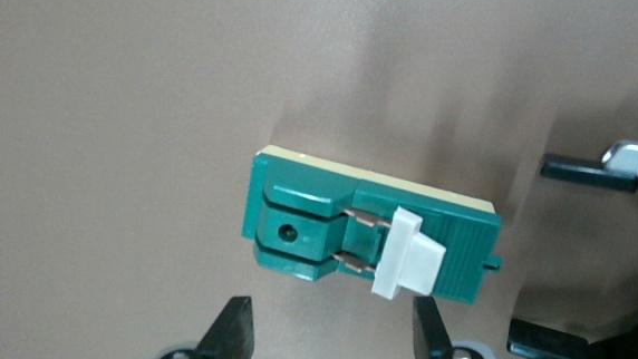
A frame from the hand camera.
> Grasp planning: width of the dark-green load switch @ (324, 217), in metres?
0.048 m
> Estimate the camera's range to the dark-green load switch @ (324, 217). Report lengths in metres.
0.181 m
